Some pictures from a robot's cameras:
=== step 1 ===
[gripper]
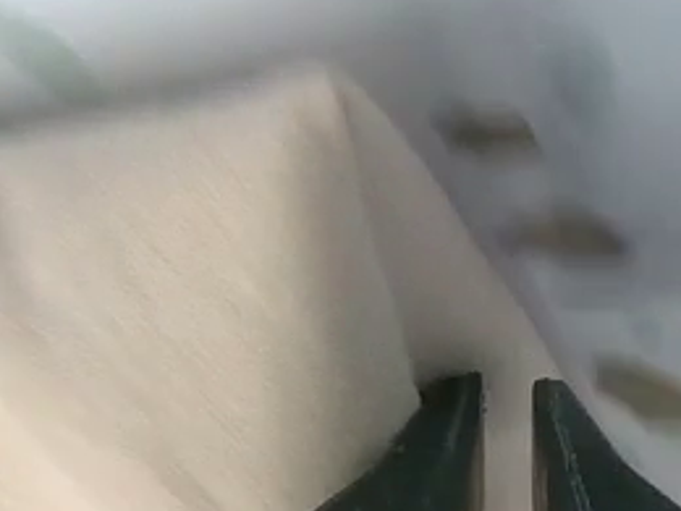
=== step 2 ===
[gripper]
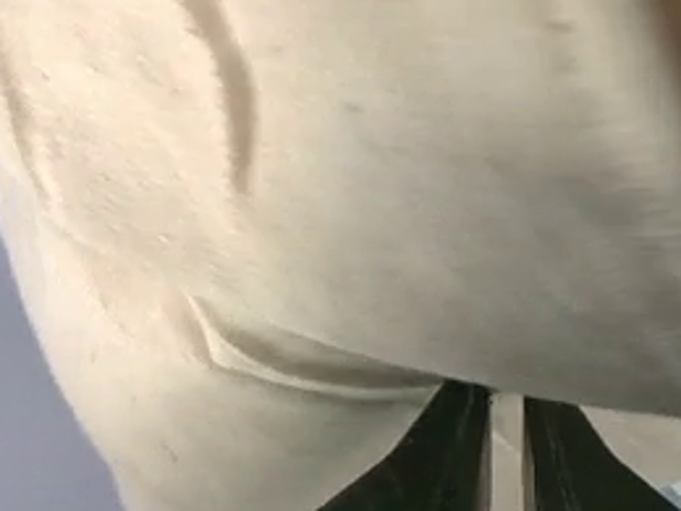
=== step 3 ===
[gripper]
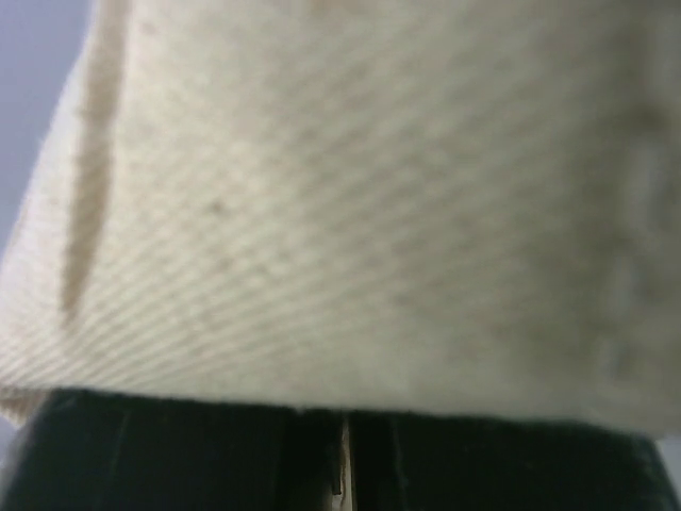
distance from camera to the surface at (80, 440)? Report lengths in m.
0.031m
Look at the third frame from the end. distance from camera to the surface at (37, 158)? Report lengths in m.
0.162m
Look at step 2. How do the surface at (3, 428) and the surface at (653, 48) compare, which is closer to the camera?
the surface at (653, 48)
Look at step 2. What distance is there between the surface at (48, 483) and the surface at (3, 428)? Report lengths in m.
0.057m
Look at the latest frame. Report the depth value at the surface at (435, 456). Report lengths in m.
0.031m
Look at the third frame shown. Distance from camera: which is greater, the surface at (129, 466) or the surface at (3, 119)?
the surface at (3, 119)
